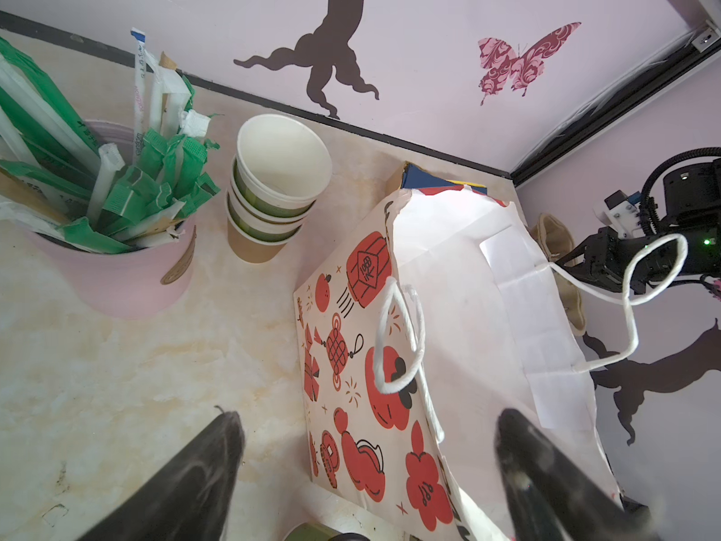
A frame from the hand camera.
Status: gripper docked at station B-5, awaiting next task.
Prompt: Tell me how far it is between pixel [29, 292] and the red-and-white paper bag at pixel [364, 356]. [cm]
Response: 32.3 cm

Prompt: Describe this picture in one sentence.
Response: A patterned paper bag with white handles stands open on a light table beside a stack of paper cups and a pink container full of green and white wrappers, with part of a robot visible at the right.

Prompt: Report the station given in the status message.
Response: B-5

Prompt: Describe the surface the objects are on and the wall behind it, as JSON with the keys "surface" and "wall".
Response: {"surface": "light beige, marble-look tabletop", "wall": "pale wall with butterfly and brown tree decals"}

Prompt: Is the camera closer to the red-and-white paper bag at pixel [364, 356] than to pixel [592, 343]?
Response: Yes

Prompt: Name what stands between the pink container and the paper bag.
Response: a stack of paper cups

